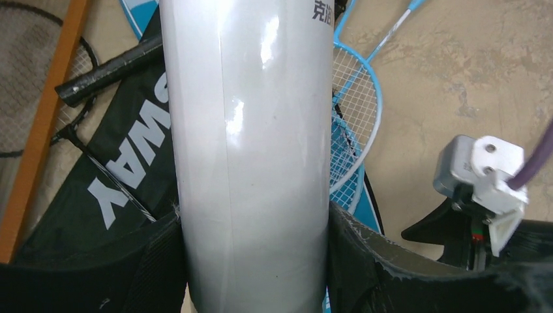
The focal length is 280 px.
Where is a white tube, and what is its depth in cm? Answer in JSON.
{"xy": [248, 47], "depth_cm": 8.0}
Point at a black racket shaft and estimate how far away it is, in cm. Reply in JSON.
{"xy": [89, 83], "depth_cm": 34.0}
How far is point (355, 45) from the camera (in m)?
0.41
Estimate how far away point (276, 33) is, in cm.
8.1
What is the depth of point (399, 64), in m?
0.41
